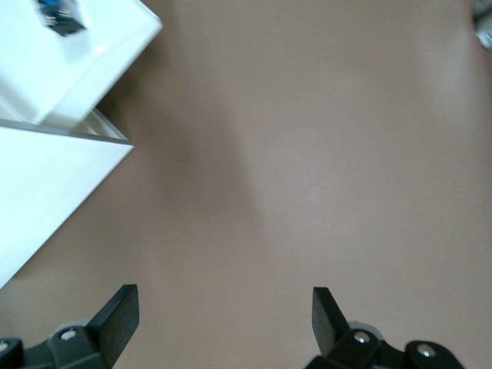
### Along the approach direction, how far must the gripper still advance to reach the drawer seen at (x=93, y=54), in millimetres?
It's 192 mm.

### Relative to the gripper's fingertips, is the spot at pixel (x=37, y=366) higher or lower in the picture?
In the picture, the spot at pixel (x=37, y=366) appears lower than the gripper's fingertips.

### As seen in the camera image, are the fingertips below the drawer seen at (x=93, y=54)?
Yes.

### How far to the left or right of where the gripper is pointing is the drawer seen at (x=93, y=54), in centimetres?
From here, 16.1 cm left.

